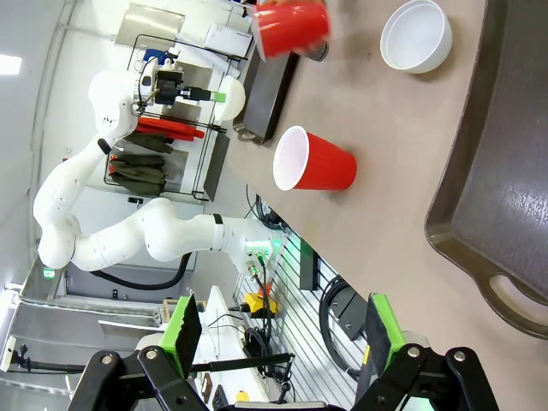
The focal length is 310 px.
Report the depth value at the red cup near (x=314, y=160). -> 42.4 centimetres
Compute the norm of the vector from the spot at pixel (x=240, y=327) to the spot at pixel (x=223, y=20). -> 355.5 centimetres
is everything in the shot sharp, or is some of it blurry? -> most of it is fairly clear, but the red object at the top edge looks blurry.
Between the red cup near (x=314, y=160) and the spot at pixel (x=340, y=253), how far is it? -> 16.2 centimetres
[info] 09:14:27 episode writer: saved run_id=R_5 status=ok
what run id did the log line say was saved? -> R_5
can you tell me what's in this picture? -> a sideways view of a workspace with a white robot arm, a tan table holding red cups, a white bowl and a dark tray, and black and green gripper fingers at the bottom edge.
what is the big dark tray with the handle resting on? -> it's resting on a tan tabletop.
